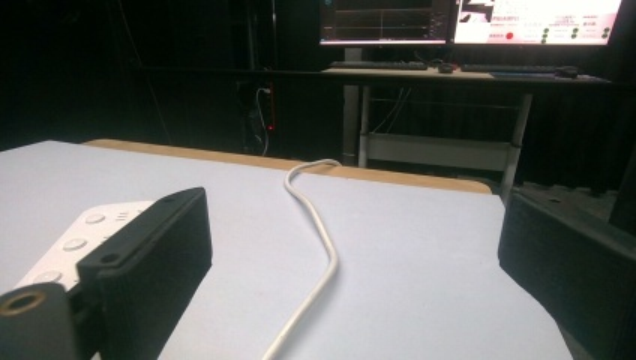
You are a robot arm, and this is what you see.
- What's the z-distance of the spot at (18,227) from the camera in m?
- 0.34 metres
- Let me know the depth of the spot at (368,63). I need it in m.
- 1.55 metres
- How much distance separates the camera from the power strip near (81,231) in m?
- 0.28 metres
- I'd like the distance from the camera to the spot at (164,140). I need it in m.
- 1.58 metres
